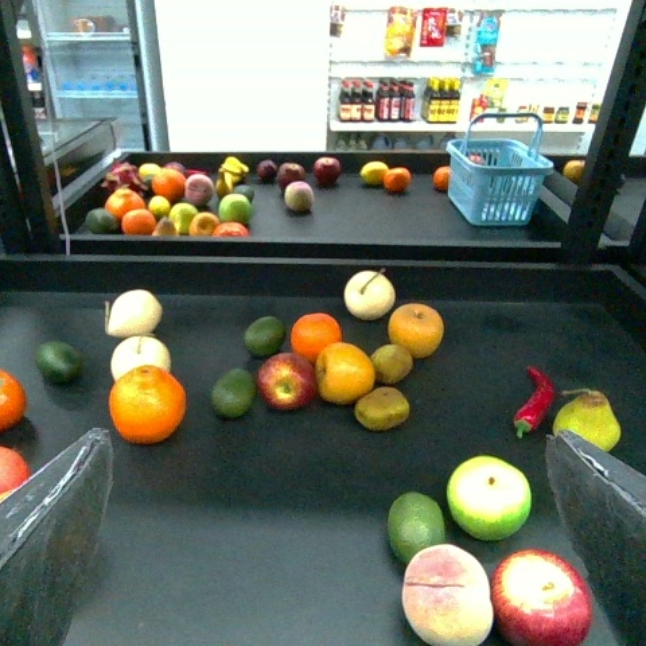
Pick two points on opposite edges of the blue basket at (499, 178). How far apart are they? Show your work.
Actual size ≈ 27.0 cm
Edge pixels: (451, 169), (553, 169)
Size in pixels = 553 − 451 = 102 px
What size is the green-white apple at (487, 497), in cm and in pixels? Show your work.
Actual size ≈ 8.6 cm
Edge pixels: (459, 526), (517, 468)
Size in pixels = √((517 − 459)² + (526 − 468)²) = 82 px
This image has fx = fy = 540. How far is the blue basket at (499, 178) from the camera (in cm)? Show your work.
Distance = focal length × actual size ÷ size in pixels = 540 × 27.0 ÷ 102 = 142.9 cm
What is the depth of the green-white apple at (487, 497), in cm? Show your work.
Distance = focal length × actual size ÷ size in pixels = 540 × 8.6 ÷ 82 = 56.6 cm
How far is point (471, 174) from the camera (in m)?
1.427
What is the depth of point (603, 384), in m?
0.790
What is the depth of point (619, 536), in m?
0.082
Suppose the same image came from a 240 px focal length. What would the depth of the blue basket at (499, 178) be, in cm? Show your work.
Distance = focal length × actual size ÷ size in pixels = 240 × 27.0 ÷ 102 = 63.5 cm
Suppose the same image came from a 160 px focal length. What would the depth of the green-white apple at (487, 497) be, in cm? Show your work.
Distance = focal length × actual size ÷ size in pixels = 160 × 8.6 ÷ 82 = 16.8 cm
